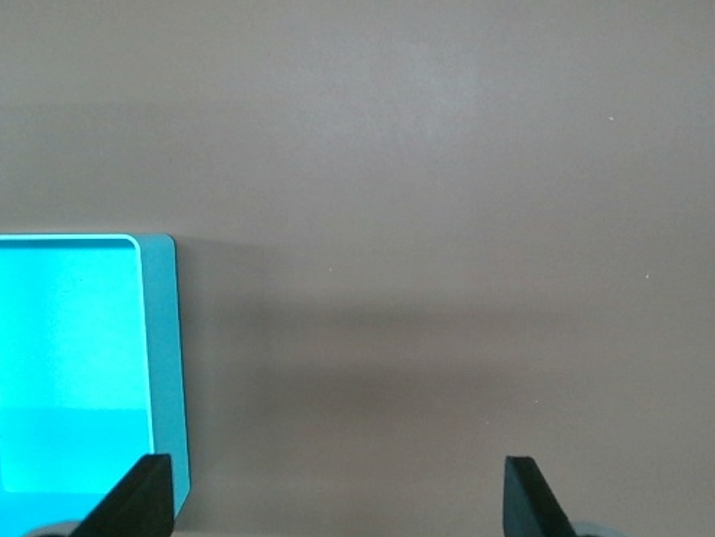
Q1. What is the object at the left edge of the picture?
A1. An open, empty bin

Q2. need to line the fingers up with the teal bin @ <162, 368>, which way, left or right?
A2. Left.

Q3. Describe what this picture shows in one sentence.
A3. An empty bright blue bin sits at the left on a plain greyish-brown surface, with two black gripper fingers reaching in from the bottom.

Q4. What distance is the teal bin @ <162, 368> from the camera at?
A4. 0.560 metres.

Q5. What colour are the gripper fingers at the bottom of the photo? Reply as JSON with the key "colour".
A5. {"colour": "black"}

